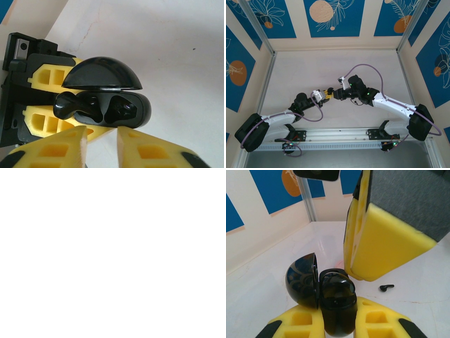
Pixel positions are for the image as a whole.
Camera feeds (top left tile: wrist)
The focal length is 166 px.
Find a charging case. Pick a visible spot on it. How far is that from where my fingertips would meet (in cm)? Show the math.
Where the fingertips would meet: at (101, 133), depth: about 9.4 cm
Charging case: at (134, 112), depth: about 8.6 cm
Forward = object depth - fingertip depth = 8.6 - 9.4 = -0.8 cm
Right of the fingertips: about 1.7 cm
Down from the fingertips: about -1.4 cm
Distance = sqrt(forward^2 + right^2 + down^2) = sqrt((-0.8)^2 + 1.7^2 + (-1.4)^2) = 2.3 cm
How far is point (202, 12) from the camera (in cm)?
26.1
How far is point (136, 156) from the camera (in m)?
0.060
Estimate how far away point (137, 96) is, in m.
0.087
